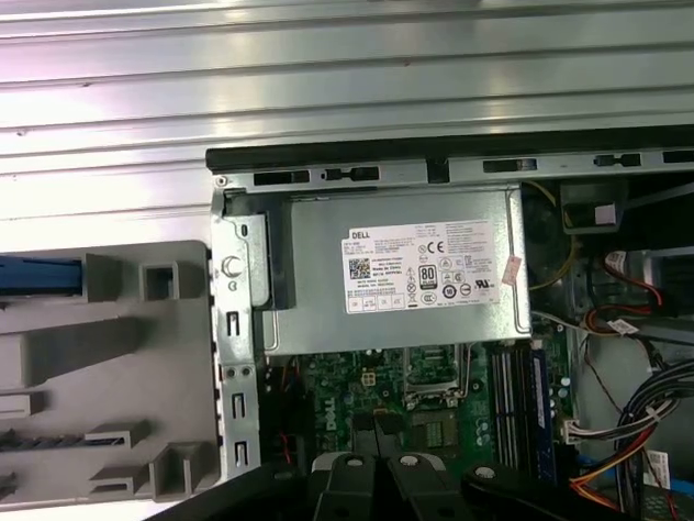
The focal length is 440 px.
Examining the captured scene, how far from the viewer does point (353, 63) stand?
384 mm

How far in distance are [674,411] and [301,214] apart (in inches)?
15.37

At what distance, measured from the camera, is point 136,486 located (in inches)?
13.34

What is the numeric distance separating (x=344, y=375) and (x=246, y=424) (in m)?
0.163

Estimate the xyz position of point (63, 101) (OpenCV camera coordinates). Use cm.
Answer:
(-24.8, -13.8, 37.8)

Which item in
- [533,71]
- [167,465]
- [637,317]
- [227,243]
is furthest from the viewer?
[533,71]

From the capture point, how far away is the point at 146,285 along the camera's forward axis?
1.080 ft

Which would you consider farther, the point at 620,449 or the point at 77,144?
the point at 77,144

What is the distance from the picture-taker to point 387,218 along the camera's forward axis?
22.1cm

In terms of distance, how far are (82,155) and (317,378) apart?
0.915 feet

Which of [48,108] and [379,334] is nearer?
[379,334]

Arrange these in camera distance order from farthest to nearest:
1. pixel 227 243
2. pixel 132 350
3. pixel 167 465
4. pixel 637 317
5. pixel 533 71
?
pixel 533 71 → pixel 132 350 → pixel 167 465 → pixel 637 317 → pixel 227 243

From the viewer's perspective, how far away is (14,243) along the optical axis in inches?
14.60

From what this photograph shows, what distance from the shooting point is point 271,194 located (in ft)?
0.696

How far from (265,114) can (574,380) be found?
350mm

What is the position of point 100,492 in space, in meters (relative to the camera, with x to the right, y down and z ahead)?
(-0.192, 0.181, 0.333)

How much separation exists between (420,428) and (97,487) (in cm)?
26.3

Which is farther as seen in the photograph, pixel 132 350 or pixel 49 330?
pixel 132 350

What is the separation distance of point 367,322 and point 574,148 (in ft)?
0.438

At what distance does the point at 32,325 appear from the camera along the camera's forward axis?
357mm

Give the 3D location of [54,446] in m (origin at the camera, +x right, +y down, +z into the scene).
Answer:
(-0.231, 0.147, 0.337)

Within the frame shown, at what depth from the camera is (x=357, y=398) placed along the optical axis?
35.5 cm

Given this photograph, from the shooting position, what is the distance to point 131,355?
1.188 feet
